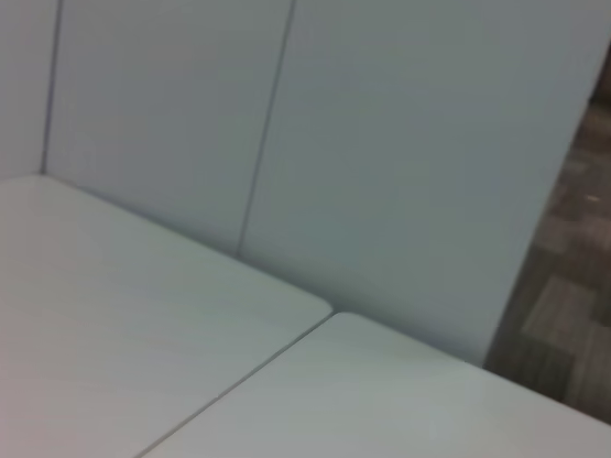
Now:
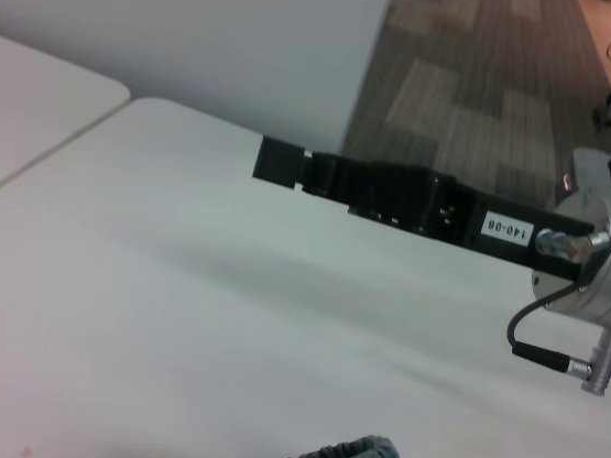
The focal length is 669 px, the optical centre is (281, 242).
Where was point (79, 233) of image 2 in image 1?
[311, 398]
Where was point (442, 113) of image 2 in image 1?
[579, 329]
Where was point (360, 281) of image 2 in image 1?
[502, 455]
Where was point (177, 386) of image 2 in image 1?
out of view
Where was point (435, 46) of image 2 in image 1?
[572, 264]
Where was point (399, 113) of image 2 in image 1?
[535, 325]
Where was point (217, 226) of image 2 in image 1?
[398, 404]
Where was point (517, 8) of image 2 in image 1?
out of view
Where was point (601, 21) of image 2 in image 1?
out of view
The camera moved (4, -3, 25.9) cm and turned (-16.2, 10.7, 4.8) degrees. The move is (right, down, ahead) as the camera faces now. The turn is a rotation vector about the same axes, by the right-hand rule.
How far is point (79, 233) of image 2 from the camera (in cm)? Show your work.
Same point in image 1: (311, 398)
Lens distortion: small
Corrected for the turn = (311, 398) rotated by (16.2, -10.7, -4.8) degrees = (190, 208)
Disparity in x = 190 - 79 = 111 px
Pixels from centre = 190 - 281 = -91 px
Depth = (focal length * move right - pixels from centre * move ahead) / disparity = (669 * 4 - (-91) * 25.9) / 111 = (2676 - (-2356.9)) / 111 = 5032.9 / 111 = 45.3 cm
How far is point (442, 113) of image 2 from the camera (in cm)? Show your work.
Same point in image 1: (579, 329)
Lens distortion: small
Corrected for the turn = (579, 329) rotated by (16.2, -10.7, -4.8) degrees = (439, 120)
Disparity in y = 120 - 113 = 7 px, too small to triangulate
Depth: about 250.7 cm
